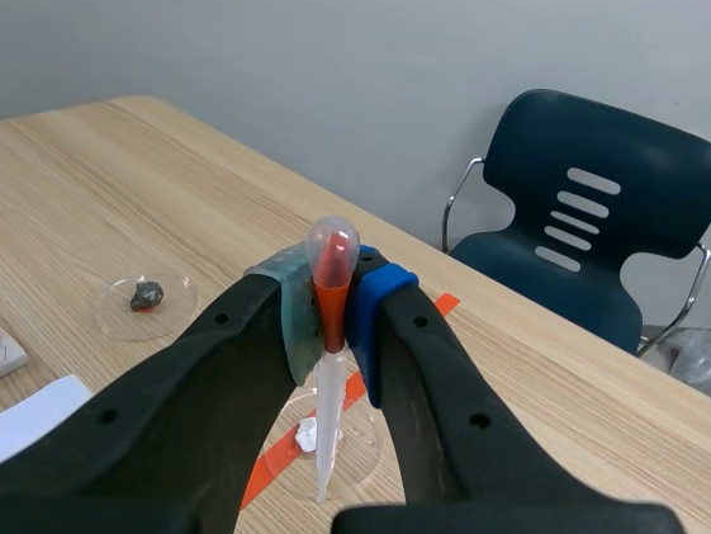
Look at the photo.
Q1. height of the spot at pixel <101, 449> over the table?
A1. The spot at pixel <101, 449> is 0.300 metres above the table.

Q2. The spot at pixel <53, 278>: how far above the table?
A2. Measured up from the table, the spot at pixel <53, 278> is at 0.000 metres.

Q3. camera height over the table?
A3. The camera is 0.355 metres above the table.

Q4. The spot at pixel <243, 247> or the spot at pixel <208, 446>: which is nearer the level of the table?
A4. Of the spot at pixel <243, 247> and the spot at pixel <208, 446>, the spot at pixel <243, 247> is lower.

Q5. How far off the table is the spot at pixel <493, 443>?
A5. Measured up from the table, the spot at pixel <493, 443> is at 0.303 metres.

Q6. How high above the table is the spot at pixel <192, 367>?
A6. Measured up from the table, the spot at pixel <192, 367> is at 0.297 metres.

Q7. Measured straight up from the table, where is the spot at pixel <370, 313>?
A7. Measured up from the table, the spot at pixel <370, 313> is at 0.286 metres.

